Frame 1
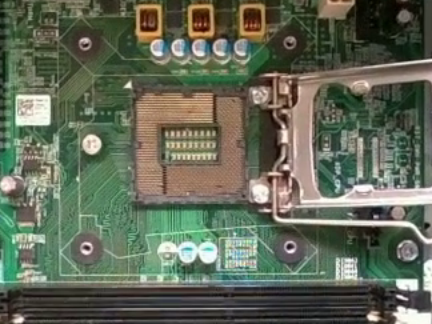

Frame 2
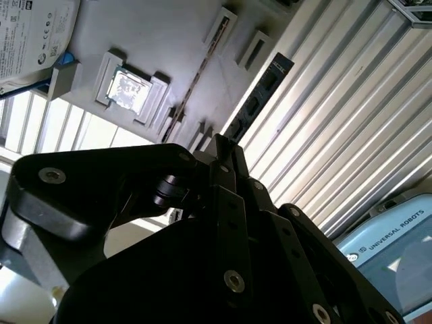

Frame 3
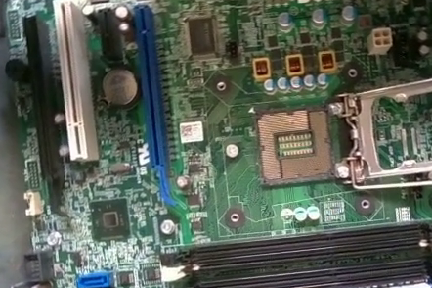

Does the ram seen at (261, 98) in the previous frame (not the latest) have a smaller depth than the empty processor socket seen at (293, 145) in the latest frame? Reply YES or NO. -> YES
